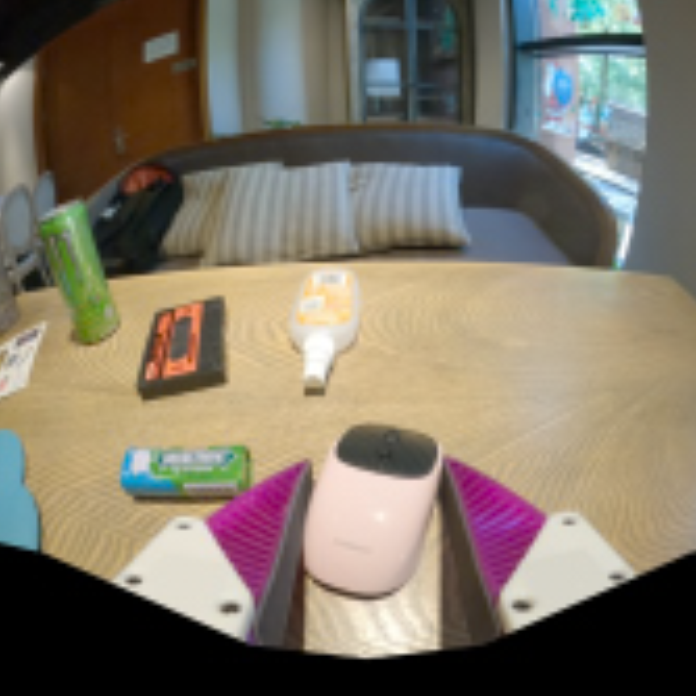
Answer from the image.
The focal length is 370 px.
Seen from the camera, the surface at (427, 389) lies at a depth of 26.2 centimeters.
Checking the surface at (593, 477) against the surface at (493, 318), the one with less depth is the surface at (593, 477).
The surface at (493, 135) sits 108.2 centimeters from the camera.
